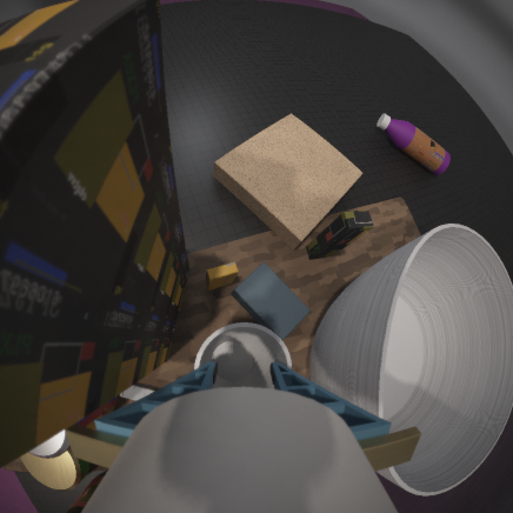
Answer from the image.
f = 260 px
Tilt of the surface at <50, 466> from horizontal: 0°
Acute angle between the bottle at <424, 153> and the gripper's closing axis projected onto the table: 24°
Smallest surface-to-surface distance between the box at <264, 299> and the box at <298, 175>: 46 millimetres
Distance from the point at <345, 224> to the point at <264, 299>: 104 millimetres
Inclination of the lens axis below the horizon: 69°
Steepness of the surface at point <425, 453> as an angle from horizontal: 85°
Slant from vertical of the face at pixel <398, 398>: 90°
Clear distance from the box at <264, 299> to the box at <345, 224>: 54 millimetres
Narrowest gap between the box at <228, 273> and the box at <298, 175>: 74 millimetres
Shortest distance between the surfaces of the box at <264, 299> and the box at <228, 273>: 7 millimetres
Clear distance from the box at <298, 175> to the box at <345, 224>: 8 millimetres
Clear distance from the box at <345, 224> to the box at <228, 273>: 96 millimetres
